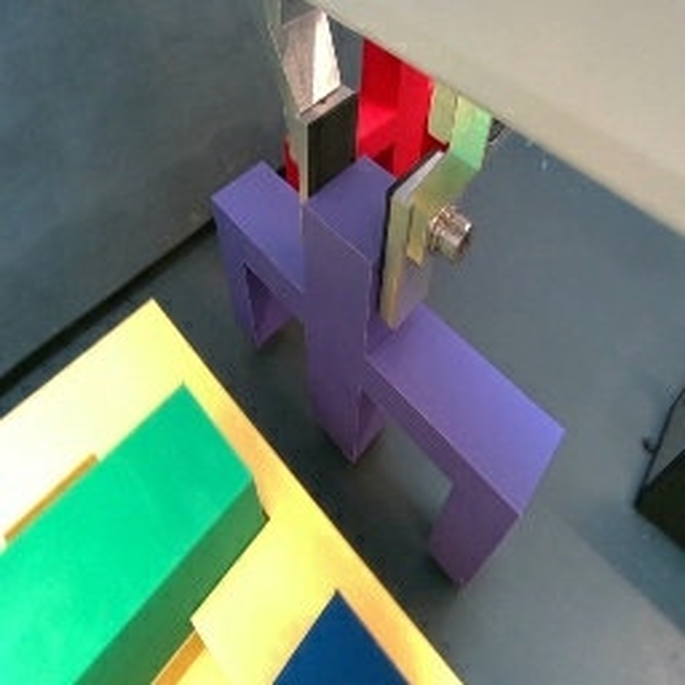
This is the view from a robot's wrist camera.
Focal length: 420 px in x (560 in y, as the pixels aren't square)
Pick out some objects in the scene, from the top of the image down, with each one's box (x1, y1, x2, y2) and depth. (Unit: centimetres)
1. red block: [284, 40, 444, 187]; 24.5 cm
2. yellow board: [0, 302, 458, 685]; 13.0 cm
3. green block: [0, 388, 265, 685]; 10.8 cm
4. black object: [634, 391, 685, 549]; 18.9 cm

